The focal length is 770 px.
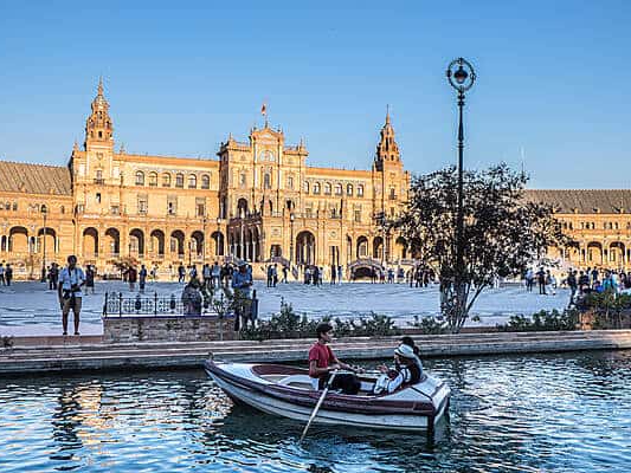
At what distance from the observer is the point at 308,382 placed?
10.9 metres

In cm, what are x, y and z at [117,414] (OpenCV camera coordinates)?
(-271, 244, 1062)

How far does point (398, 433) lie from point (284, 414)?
5.21 ft

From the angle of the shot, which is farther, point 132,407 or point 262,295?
point 262,295

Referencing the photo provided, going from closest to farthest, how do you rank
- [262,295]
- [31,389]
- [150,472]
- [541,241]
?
[150,472], [31,389], [541,241], [262,295]

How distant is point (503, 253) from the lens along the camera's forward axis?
1746 centimetres

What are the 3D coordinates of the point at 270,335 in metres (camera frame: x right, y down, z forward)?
(-0.92, 2.02, 15.79)

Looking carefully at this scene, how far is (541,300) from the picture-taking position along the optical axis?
3300 cm

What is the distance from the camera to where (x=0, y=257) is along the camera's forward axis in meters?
76.4

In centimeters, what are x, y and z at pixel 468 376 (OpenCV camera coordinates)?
(273, 251, 1378)

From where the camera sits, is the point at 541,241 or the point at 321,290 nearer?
the point at 541,241

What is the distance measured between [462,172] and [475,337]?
3.61 metres

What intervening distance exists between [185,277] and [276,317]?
45.7 meters

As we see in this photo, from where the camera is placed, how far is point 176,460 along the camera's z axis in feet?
28.3

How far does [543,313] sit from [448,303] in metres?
2.65

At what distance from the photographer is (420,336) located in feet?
53.7

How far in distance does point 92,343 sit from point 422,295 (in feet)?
84.6

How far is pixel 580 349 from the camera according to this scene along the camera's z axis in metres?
17.1

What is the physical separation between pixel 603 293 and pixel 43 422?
14.7m

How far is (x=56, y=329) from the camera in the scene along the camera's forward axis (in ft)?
57.2

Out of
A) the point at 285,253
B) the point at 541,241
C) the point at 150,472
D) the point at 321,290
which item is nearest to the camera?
the point at 150,472

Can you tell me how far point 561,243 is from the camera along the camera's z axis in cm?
1766

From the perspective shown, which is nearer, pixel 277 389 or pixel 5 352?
pixel 277 389
